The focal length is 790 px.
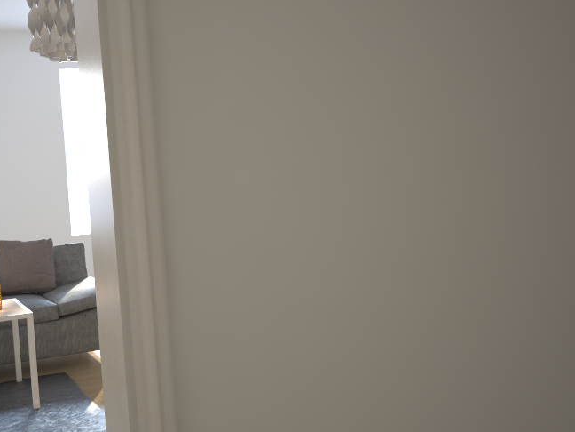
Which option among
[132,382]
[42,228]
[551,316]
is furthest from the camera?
[42,228]

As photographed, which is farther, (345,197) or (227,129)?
(345,197)

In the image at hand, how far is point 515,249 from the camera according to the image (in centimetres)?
130

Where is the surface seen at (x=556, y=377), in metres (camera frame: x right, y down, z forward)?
(0.44, 0.27, 1.34)

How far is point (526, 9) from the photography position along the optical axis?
131 cm

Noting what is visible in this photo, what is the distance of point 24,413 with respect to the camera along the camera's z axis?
13.0ft

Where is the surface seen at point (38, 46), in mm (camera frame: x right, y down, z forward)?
(-1121, -762, 3465)

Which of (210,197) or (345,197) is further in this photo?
(345,197)

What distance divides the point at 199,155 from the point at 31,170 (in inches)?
283

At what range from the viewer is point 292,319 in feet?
3.68

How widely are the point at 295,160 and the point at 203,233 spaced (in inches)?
6.8

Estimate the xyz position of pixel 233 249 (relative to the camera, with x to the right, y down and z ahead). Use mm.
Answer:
(-74, 46, 1080)

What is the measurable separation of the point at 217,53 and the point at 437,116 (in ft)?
1.21

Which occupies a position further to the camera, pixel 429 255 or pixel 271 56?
pixel 429 255

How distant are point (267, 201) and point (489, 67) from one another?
446mm

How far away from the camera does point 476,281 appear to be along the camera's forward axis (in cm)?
127

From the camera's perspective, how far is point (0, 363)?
15.6ft

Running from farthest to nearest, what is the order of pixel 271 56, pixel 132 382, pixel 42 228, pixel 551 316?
1. pixel 42 228
2. pixel 551 316
3. pixel 271 56
4. pixel 132 382

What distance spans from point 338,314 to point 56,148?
284 inches

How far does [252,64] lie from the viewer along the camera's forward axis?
109 centimetres

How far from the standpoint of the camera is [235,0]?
108 cm

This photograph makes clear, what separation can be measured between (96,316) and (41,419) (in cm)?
120

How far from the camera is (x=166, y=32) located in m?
1.03
